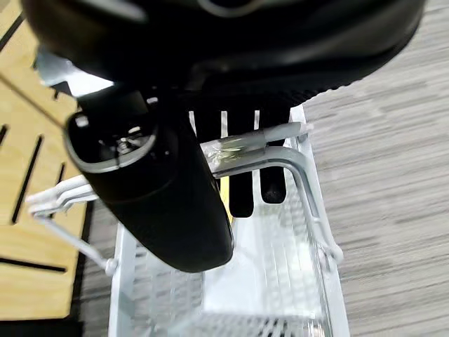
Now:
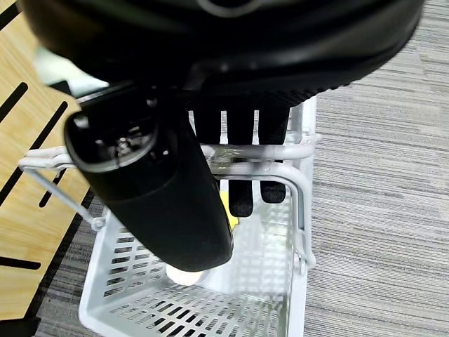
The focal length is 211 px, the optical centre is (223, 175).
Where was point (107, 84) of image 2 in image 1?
on the gripper
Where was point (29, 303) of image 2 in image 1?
[67, 303]
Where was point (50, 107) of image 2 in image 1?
[34, 144]
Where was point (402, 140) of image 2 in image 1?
hidden
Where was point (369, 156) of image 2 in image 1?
hidden
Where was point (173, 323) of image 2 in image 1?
hidden
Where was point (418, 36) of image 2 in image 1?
hidden
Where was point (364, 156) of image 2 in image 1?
hidden
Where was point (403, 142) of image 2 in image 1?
hidden
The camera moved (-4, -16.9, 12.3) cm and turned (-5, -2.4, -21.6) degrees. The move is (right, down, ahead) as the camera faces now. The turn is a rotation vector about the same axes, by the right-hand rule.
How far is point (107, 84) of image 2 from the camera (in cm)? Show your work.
In image 1: it moves with the camera, so can't triangulate
Depth ≈ 5.3 cm
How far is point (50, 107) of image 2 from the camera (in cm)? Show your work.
In image 1: (34, 144)
Lens distortion: small
Without the rotation = (34, 144) rotated by (5, 2.4, 21.6) degrees = (71, 61)
Parallax in y = 61 - 107 = -46 px
Pixels from centre = 61 - 175 = -114 px
Depth = (focal length · move down - pixels from centre · move ahead) / parallax = (211 · (-16.9) - (-114) · 12.3) / (-46) = (-3565.9 - (-1402.2)) / (-46) = -2163.7 / (-46) = 47.0 cm
